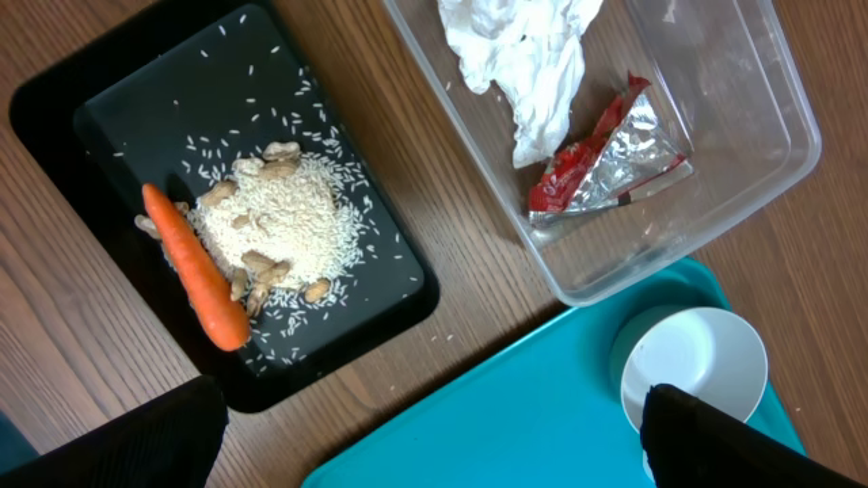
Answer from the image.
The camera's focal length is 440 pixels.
Between the black tray at (106, 114) and the foil wrapper, which sits closer to the robot's fingertips?
the foil wrapper
Relative to the gripper's fingertips, which is farther away, the teal tray at (522, 426) or the carrot?
the teal tray
